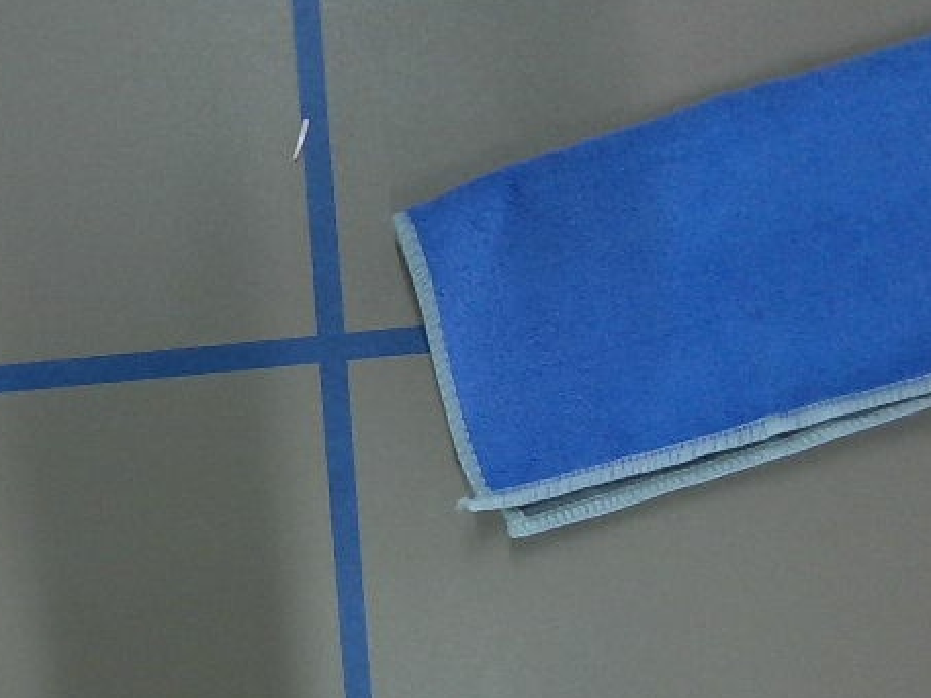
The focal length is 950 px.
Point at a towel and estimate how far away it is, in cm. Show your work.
Pixel: (682, 299)
Endpoints: (675, 112), (784, 455)
Size in the image = √((784 - 675)² + (455 - 112)²) = 360 px
Actual size ≈ 12.1 cm
Depth = focal length · actual size / size in the image = 950 · 12.1 / 360 = 31.9 cm
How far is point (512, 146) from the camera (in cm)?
33.3
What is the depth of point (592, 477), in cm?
32.5
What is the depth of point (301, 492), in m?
0.343
